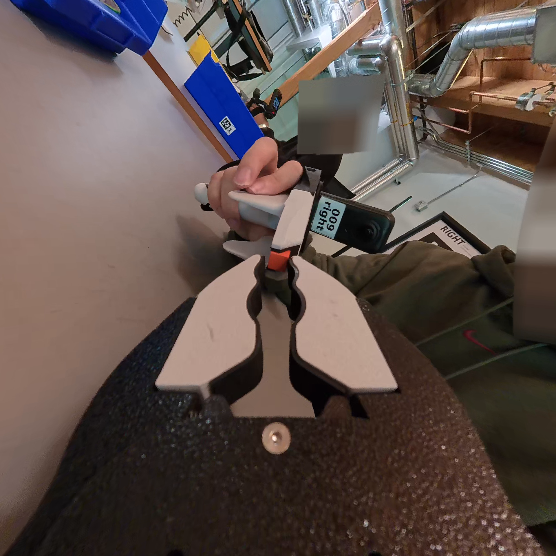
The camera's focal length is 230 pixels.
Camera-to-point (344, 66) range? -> Point (344, 66) is at a depth of 12.6 feet.
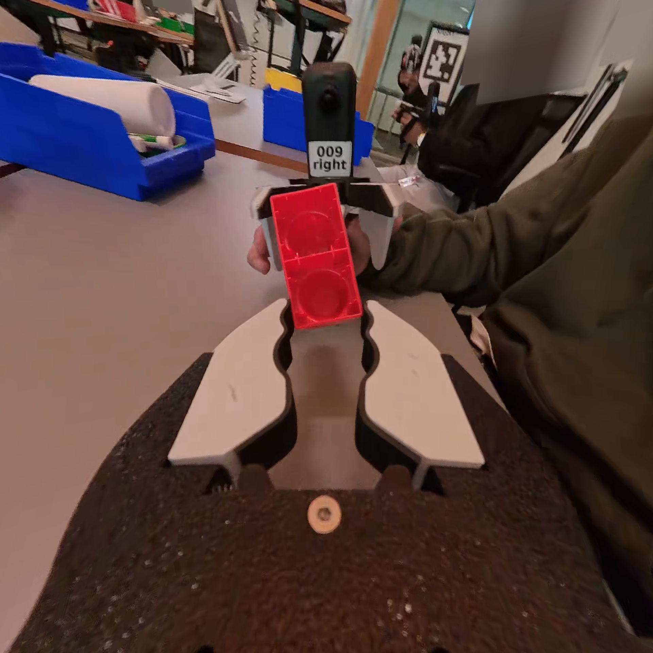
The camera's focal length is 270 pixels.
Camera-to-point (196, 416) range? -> Point (196, 416) is at a depth of 0.2 feet.
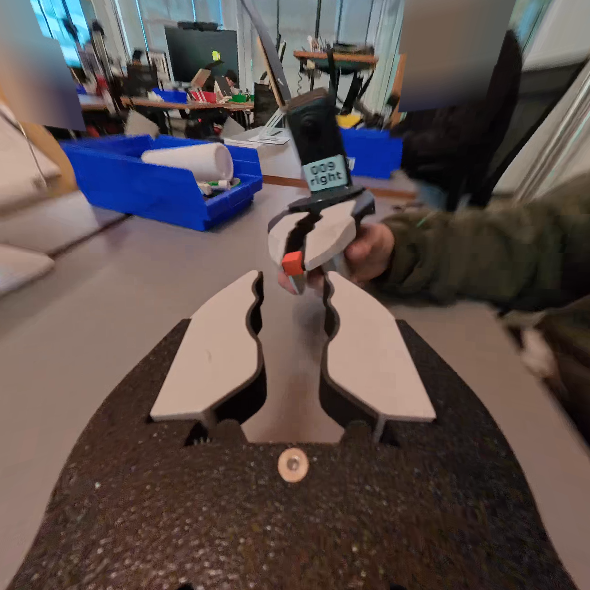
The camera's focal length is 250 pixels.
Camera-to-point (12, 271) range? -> Point (12, 271) is at a depth of 1.0 feet.
